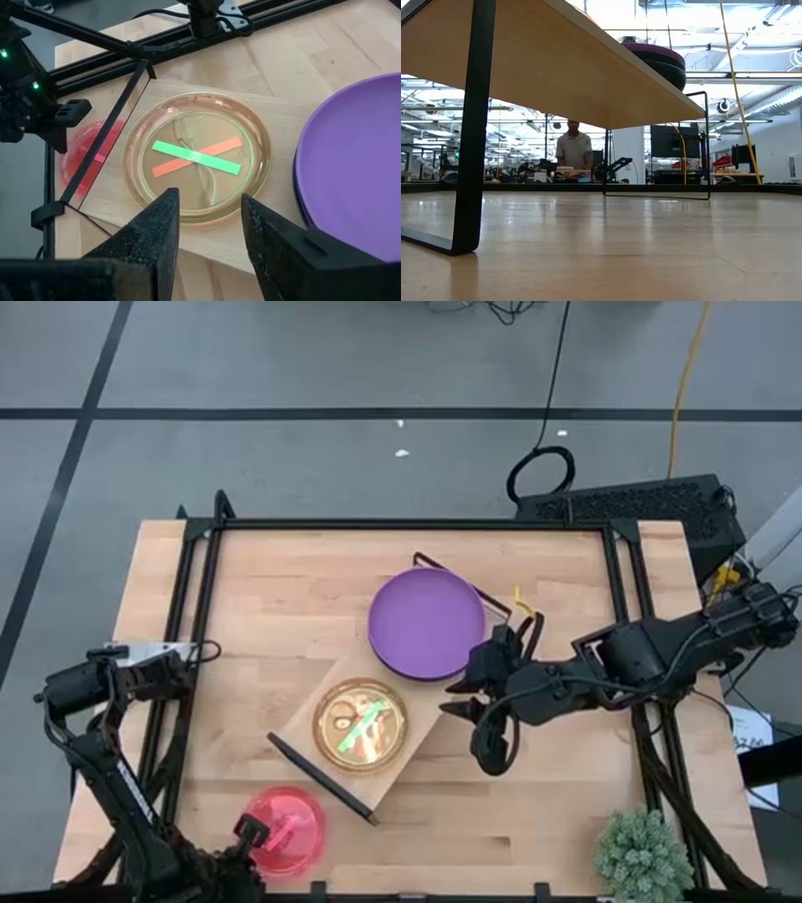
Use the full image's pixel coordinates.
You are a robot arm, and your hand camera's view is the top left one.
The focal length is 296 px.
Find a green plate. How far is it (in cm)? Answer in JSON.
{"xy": [197, 157], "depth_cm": 31.0}
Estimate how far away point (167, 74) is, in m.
0.601
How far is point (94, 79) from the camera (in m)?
0.618
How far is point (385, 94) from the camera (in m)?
0.263
